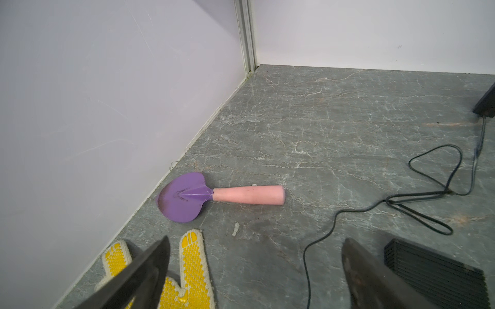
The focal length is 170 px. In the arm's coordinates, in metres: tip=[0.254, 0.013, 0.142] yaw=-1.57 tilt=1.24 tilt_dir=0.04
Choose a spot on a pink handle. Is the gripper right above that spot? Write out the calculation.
Pink handle: pixel (256, 194)
Where the gripper would land: (264, 293)
Error right in the image ≈ -0.003 m
Error up in the image ≈ 0.100 m
Image right, in the arm's axes = (cos(yaw), sin(yaw)) = (cos(-1.57), sin(-1.57)) = (0.001, -1.000)
Image up, in the arm's axes = (-sin(yaw), cos(yaw)) = (1.000, 0.001)
Move = error right × image right + error up × image up = -0.003 × (0.001, -1.000) + 0.100 × (1.000, 0.001) = (0.100, 0.003) m
Target = tip + move = (0.254, 0.013) + (0.100, 0.003) = (0.354, 0.016) m
Distance to move = √(0.100² + 0.003²) = 0.100 m
Lined up (within 0.02 m)? 0.100 ≥ 0.02, so no
